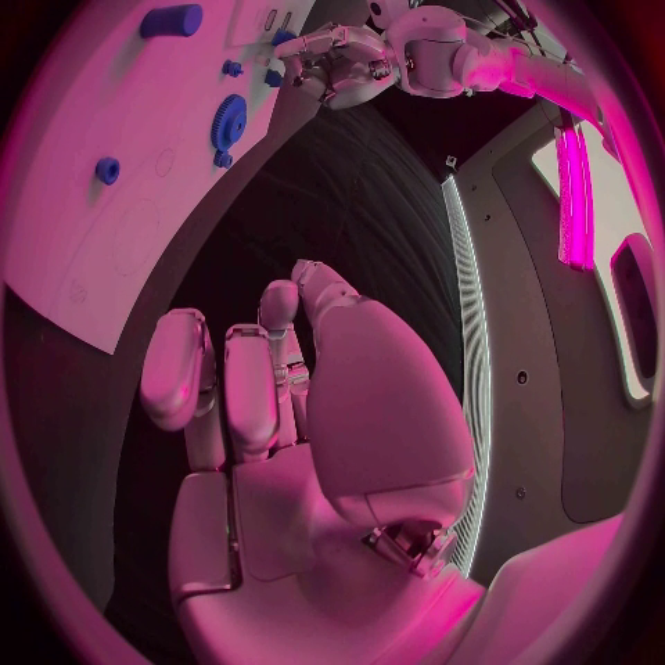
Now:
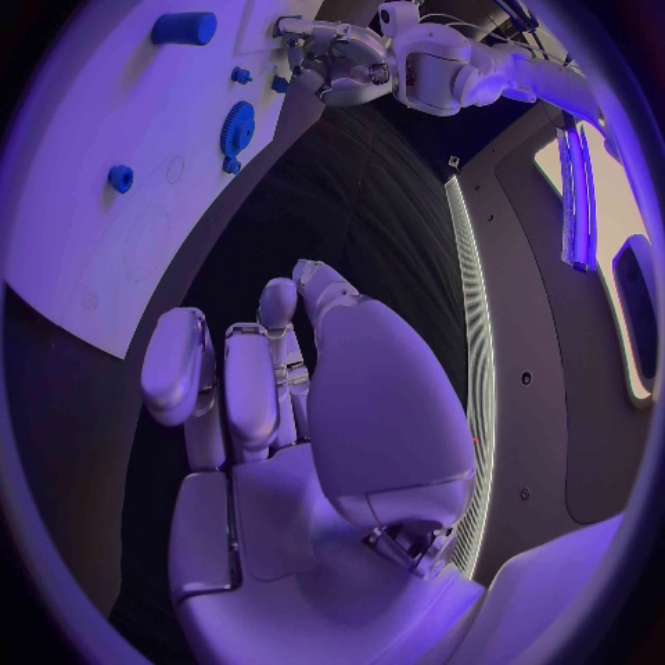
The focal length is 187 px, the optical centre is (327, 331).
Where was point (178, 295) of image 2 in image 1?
[168, 290]
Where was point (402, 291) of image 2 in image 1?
[398, 290]
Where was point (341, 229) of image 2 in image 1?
[336, 227]
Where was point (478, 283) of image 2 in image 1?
[474, 280]
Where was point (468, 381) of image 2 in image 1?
[464, 381]
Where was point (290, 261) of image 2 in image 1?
[285, 258]
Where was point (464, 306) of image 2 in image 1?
[460, 304]
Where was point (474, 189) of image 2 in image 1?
[471, 189]
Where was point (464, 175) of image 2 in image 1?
[461, 175]
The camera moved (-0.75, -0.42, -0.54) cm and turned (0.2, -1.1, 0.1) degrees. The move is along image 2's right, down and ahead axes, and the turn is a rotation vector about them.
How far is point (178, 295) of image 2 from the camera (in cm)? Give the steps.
Same point in image 1: (168, 290)
Lens distortion: too large to triangulate
Estimated depth ~ 24.3 cm
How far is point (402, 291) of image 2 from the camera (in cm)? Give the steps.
Same point in image 1: (398, 290)
Lens distortion: small
With the camera's turn undone = (398, 290) rotated by (-0.2, 1.1, -0.1) degrees = (402, 290)
Shift in y = 290 - 291 = -1 px, too small to triangulate
Estimated depth ~ 101.5 cm
